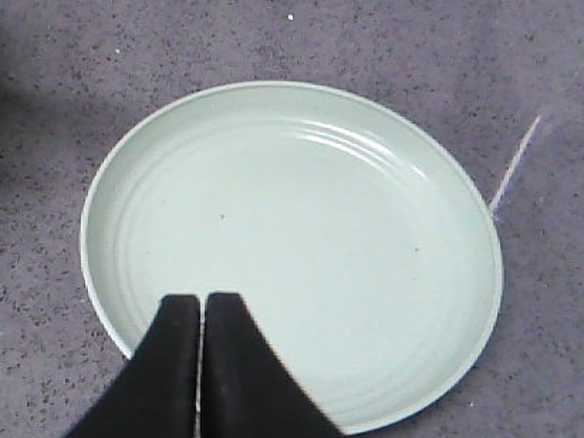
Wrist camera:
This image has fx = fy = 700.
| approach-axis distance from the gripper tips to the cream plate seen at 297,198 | 9.4 inches. |
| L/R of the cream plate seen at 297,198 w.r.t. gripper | Right. |
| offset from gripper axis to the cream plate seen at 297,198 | Right by 2.0 inches, down by 3.0 inches. |
